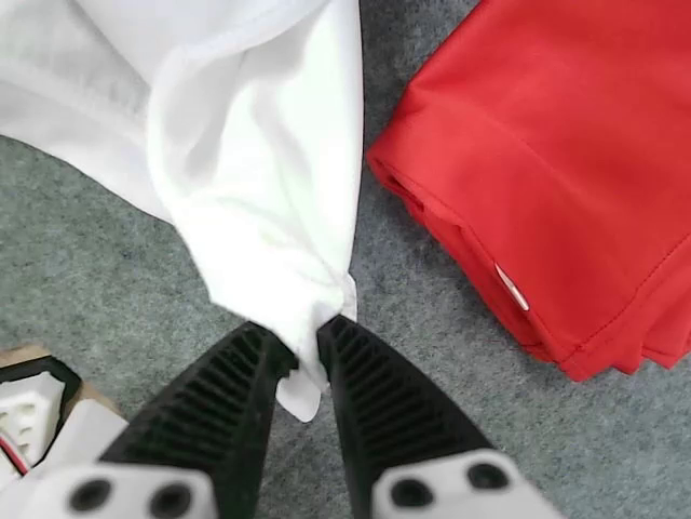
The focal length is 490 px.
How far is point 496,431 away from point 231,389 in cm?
18.9

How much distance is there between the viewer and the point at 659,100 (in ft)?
0.635

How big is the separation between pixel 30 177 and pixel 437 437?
169 millimetres

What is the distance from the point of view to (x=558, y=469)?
261mm

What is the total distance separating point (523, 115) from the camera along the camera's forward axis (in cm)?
19.0

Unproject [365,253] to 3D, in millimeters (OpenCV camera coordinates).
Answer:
(11, 0, 207)

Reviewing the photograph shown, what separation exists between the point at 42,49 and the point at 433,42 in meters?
0.136

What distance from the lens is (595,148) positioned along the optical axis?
0.645ft

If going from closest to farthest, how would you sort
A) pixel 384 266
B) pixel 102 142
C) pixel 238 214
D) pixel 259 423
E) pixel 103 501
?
pixel 103 501 < pixel 259 423 < pixel 238 214 < pixel 102 142 < pixel 384 266

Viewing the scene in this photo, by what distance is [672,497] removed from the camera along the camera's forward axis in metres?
0.284

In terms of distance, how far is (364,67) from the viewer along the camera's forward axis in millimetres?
184

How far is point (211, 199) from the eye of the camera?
0.145 meters

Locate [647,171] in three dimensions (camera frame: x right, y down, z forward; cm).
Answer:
(12.6, -3.3, 20.1)

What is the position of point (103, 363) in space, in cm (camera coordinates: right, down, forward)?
(-9.7, 4.5, 20.1)

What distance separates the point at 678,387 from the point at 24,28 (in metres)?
0.334

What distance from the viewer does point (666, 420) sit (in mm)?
266

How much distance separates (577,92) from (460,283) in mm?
89

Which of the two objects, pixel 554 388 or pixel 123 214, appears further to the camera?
pixel 554 388

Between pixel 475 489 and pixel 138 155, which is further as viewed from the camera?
pixel 138 155

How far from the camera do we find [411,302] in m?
0.218

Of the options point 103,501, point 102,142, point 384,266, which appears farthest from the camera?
point 384,266

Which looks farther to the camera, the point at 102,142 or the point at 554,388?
the point at 554,388
